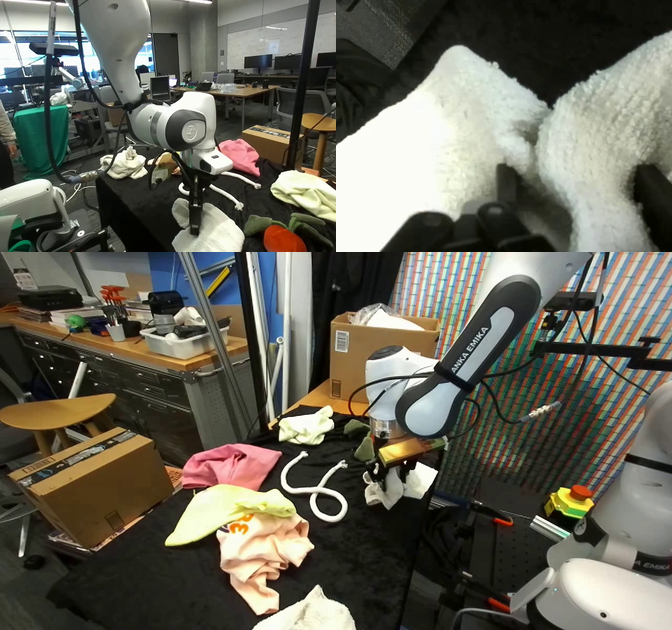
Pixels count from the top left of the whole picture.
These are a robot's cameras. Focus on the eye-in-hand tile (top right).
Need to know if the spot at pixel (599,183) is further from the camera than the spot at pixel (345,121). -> no
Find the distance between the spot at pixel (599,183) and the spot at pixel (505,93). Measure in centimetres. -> 5.1 centimetres
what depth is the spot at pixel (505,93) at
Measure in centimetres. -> 15.9 centimetres
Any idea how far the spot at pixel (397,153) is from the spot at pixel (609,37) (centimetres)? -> 9.9 centimetres
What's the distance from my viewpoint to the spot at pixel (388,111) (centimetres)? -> 17.1 centimetres
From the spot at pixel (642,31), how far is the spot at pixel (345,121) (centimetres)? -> 108.6 centimetres
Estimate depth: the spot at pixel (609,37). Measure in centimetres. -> 16.6 centimetres
